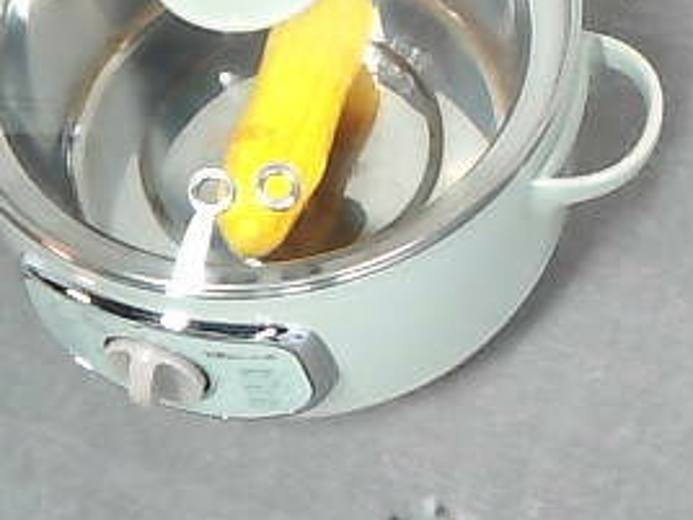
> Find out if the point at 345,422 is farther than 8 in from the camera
yes
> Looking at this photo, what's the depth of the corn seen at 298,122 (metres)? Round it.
0.48 m
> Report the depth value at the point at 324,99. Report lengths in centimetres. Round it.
49 cm
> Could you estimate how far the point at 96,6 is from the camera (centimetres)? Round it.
51 cm
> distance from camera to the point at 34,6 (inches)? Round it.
19 in
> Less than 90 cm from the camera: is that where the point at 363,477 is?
yes
